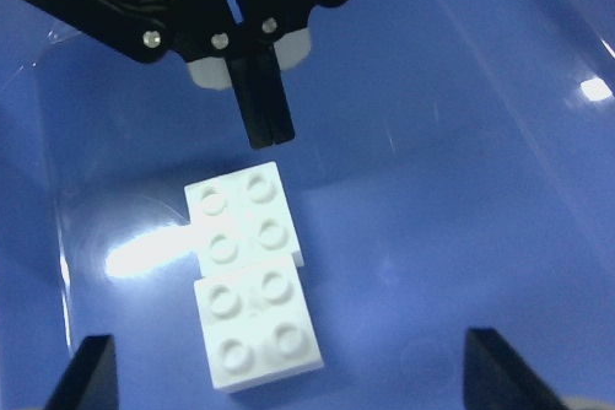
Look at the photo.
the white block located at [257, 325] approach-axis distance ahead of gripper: 8 mm
